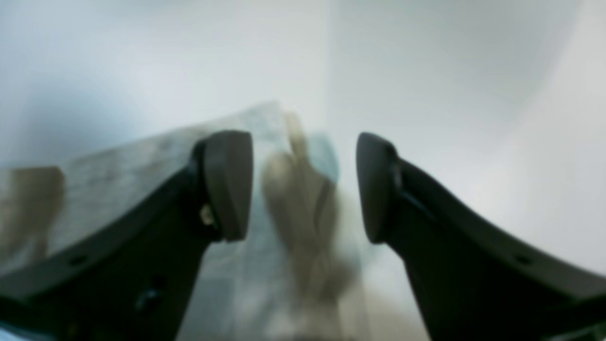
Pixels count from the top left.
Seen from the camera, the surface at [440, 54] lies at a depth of 13.8 centimeters.
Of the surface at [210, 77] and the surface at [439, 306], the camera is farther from the surface at [210, 77].
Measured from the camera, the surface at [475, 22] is 13.7 centimeters away.
